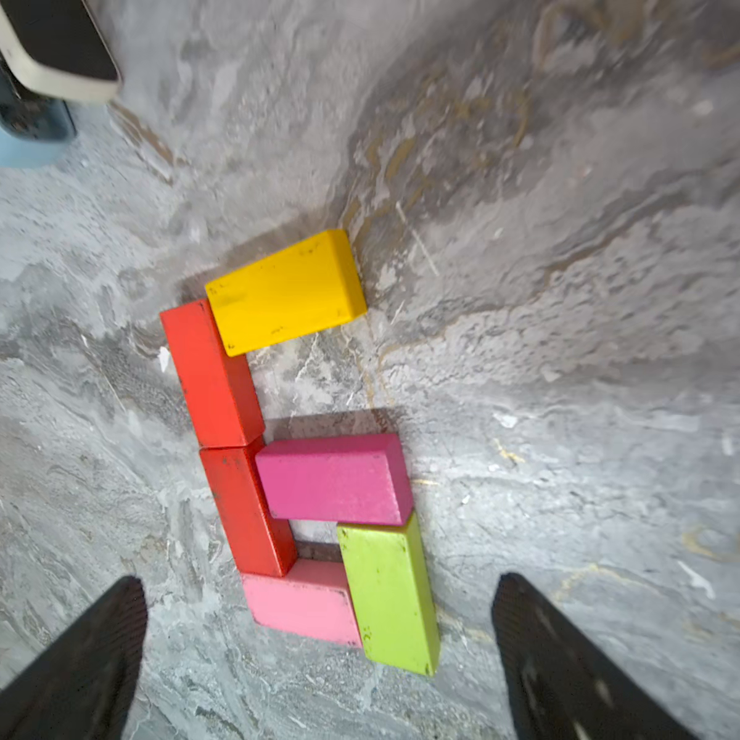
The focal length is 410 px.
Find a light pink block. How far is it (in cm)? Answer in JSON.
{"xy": [303, 602], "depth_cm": 18.8}
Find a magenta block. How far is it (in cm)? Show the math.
Pixel: (336, 479)
Opposite edges: (331, 438), (337, 521)
Apparent size = sqrt((337 - 331)**2 + (521 - 438)**2) = 83 px
Actual size ~ 3.1 cm
Distance from the camera = focal length * actual size / apparent size = 410 * 3.1 / 83 = 15.3 cm
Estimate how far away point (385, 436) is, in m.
0.157
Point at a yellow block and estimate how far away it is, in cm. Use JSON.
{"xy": [295, 294], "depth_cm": 14.6}
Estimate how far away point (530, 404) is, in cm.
13.4
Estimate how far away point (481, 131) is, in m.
0.120
